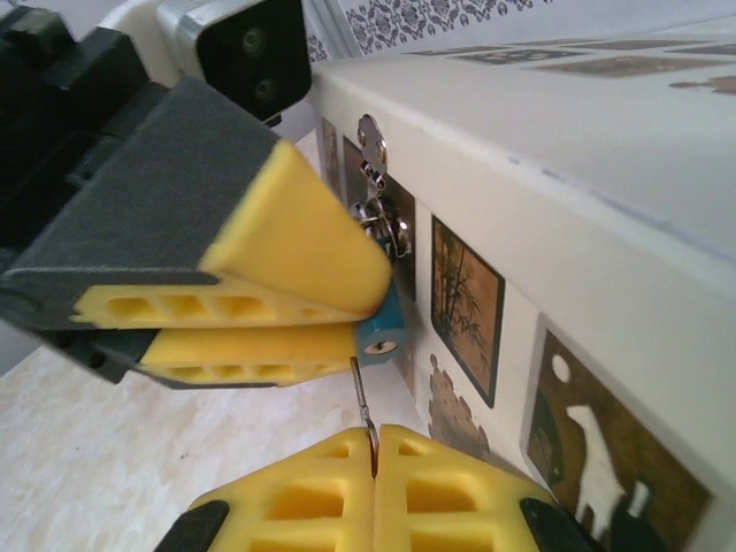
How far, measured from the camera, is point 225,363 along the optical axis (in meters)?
0.119

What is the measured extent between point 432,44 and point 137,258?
65.8 centimetres

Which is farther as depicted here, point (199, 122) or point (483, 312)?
point (199, 122)

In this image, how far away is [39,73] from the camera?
4.03 inches

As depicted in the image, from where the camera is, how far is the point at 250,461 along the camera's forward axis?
0.244 meters

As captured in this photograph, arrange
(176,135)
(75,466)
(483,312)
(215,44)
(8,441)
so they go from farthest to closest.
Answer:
(8,441), (75,466), (215,44), (176,135), (483,312)

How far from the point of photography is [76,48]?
0.106 m

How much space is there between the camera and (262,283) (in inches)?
3.41

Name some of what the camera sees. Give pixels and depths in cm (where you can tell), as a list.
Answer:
- key (362,397)
- padlock (383,327): 10.2 cm

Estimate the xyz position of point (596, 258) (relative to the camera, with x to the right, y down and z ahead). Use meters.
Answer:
(0.023, -0.002, 0.046)

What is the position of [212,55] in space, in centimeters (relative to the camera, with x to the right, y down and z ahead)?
(-4.7, -6.8, 13.6)

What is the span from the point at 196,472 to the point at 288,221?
221 mm

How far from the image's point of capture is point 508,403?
7.4 centimetres

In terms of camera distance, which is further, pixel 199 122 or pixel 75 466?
pixel 75 466

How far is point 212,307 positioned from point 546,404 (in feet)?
0.219

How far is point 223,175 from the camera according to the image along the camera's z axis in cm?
9.2

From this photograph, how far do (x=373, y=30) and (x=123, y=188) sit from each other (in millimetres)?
723

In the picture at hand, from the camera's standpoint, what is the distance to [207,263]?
82 millimetres
